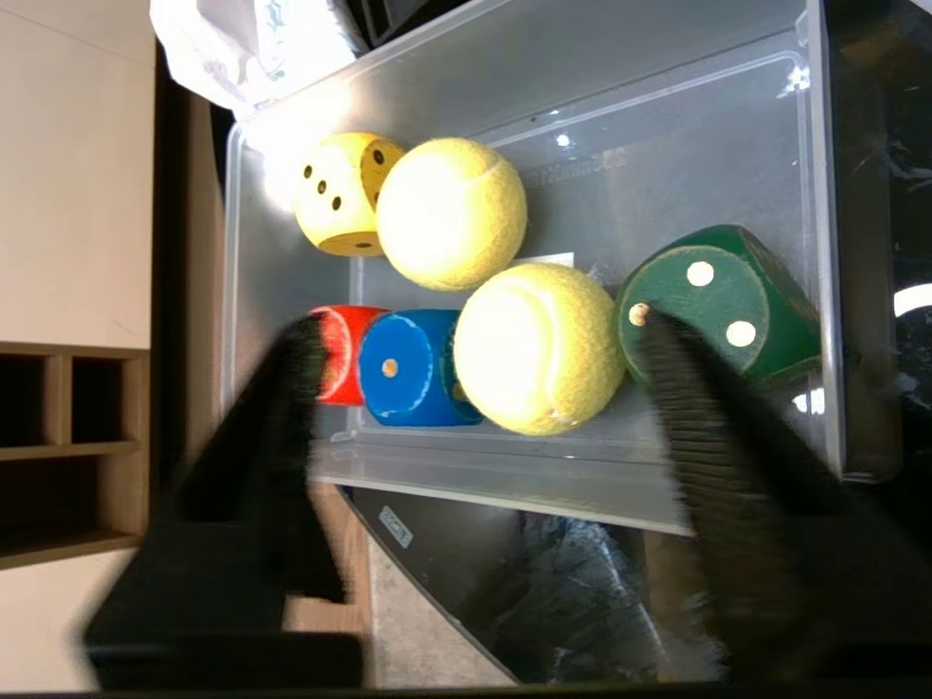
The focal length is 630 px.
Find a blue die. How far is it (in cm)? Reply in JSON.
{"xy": [408, 369], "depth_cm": 26.0}
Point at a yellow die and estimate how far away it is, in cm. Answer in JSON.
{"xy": [334, 193], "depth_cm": 29.6}
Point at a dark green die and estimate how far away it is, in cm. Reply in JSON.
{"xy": [724, 307], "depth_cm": 18.1}
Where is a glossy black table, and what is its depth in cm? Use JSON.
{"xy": [929, 174], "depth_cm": 19.5}
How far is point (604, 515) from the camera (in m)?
0.177
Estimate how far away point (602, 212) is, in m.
0.265
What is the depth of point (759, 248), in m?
0.195
